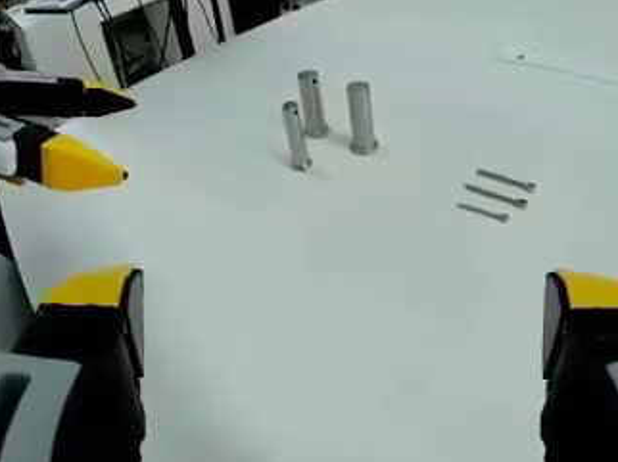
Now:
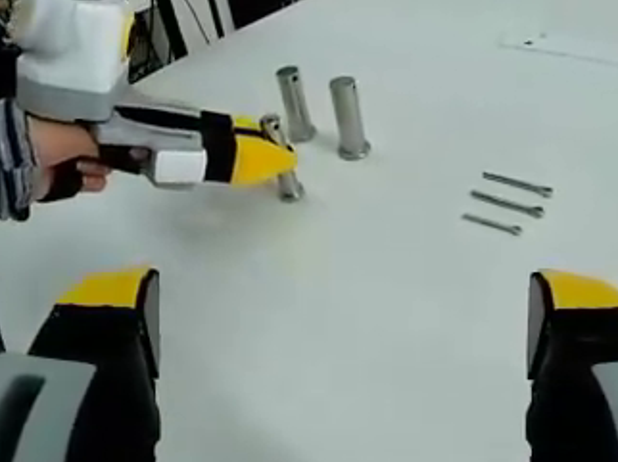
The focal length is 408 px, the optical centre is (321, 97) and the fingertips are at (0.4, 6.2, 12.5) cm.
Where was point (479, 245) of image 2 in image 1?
[471, 231]
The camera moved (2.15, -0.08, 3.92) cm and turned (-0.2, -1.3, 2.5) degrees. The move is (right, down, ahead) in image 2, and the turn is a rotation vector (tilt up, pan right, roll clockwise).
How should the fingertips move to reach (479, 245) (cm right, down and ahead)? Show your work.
Same point in image 1: (471, 231)
Lens distortion: too large to triangulate
Depth by eye ~ 21.7 cm
Right of the camera ~ 9.3 cm
Down from the camera ~ 8.8 cm
From the fingertips = (right, down, depth) - fingertips = (9.3, 8.8, 21.7) - (0.4, 6.2, 12.5) = (8.9, 2.6, 9.2) cm
Would closing now pinch that exact spot? no
